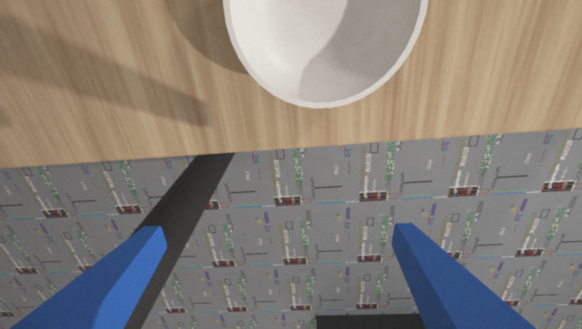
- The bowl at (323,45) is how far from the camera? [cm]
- 14.6 centimeters
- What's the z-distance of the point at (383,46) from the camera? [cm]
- 13.8 centimeters
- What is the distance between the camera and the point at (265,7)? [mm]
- 137 millimeters
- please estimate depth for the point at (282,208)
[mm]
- 988 millimeters
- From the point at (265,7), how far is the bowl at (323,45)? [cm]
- 3.6 centimeters
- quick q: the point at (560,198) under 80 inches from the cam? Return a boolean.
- true
